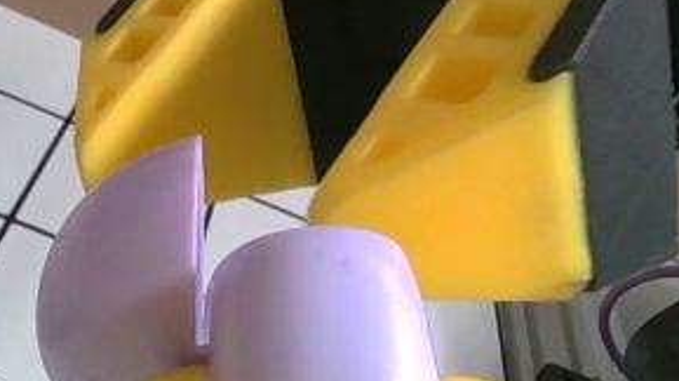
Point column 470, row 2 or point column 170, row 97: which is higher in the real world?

Point column 470, row 2

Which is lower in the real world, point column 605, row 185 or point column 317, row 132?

Point column 317, row 132

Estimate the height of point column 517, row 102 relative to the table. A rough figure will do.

30 centimetres

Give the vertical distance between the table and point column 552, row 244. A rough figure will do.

29 centimetres

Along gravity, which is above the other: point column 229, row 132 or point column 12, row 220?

Point column 229, row 132

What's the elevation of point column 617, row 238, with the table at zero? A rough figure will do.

29 centimetres

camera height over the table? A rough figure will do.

35 centimetres

